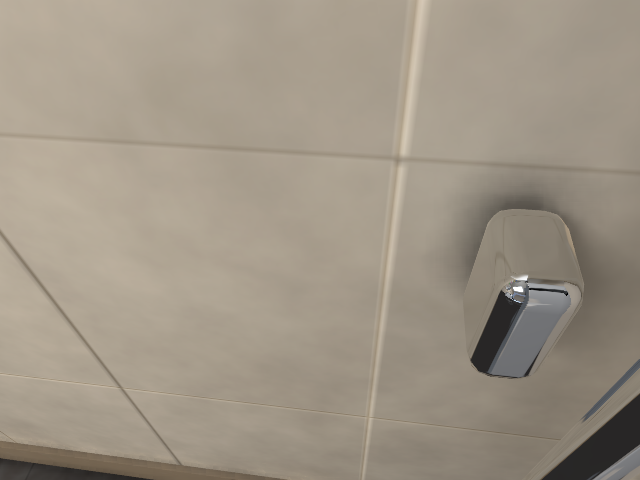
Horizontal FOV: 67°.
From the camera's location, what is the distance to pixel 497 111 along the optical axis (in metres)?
0.33

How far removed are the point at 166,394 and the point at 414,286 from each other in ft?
1.63

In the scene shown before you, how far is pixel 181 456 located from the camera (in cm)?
103.3

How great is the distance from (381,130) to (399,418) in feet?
1.71

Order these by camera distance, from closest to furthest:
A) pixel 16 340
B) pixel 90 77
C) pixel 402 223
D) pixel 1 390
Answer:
pixel 90 77
pixel 402 223
pixel 16 340
pixel 1 390

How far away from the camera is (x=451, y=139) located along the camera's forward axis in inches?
13.63

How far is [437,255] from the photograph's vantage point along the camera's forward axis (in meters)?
0.44

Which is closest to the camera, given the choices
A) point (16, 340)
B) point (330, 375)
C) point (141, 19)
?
point (141, 19)

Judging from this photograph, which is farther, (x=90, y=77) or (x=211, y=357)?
(x=211, y=357)

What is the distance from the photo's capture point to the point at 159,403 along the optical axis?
81.5 centimetres

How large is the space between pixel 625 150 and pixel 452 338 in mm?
278

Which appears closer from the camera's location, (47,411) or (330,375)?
(330,375)

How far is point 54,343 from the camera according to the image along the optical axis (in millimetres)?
692

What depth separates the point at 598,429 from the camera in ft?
0.67

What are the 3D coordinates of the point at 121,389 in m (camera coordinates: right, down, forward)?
(-0.324, 0.244, 0.790)

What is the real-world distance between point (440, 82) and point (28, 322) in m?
0.62

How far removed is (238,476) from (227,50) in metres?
0.99

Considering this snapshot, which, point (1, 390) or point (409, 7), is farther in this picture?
point (1, 390)

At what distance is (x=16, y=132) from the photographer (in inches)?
15.61

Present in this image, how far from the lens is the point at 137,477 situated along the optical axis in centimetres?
116.4

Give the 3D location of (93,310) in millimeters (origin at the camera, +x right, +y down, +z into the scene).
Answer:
(-282, 88, 604)

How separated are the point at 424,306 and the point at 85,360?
20.44 inches

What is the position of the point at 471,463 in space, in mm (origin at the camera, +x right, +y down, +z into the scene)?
(260, 384, 833)
